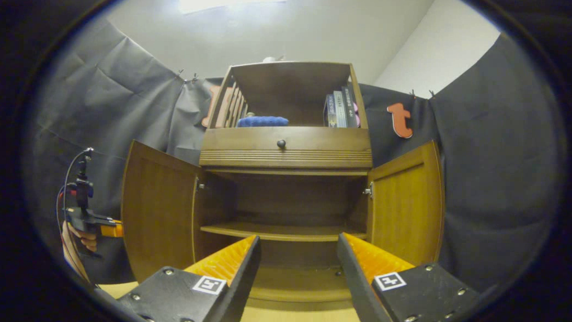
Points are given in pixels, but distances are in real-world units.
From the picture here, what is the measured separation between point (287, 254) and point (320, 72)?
104.3cm

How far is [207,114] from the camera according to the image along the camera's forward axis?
3.203ft

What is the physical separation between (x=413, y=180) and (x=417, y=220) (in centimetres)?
8.9

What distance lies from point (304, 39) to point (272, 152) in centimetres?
212.4

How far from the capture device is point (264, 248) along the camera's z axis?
0.79 m

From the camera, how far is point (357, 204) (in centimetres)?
62.5

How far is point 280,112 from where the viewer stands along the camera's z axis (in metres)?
1.10

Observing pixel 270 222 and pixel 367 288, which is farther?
pixel 270 222

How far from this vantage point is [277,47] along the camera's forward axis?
6.130 ft

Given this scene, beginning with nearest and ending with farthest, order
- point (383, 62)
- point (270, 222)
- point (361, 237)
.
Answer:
1. point (361, 237)
2. point (270, 222)
3. point (383, 62)

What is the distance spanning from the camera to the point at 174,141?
81.7 centimetres

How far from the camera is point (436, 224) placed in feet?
0.60

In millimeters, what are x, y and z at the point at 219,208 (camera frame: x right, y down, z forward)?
(-267, 215, 649)

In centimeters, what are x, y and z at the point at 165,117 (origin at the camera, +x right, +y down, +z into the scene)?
(-67.6, -27.7, 78.5)

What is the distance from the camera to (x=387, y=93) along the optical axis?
3.389 ft

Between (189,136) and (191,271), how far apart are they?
98.4 cm

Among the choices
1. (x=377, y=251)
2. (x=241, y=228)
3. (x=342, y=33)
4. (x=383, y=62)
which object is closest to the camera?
(x=377, y=251)

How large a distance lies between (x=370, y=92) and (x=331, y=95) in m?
0.51

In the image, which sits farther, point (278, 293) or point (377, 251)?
point (278, 293)

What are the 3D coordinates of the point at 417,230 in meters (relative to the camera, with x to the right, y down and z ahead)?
(0.237, 0.143, 0.229)

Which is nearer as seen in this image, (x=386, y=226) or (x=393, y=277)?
(x=393, y=277)

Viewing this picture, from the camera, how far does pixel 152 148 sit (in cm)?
32.9

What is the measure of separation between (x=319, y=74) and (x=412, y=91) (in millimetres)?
933
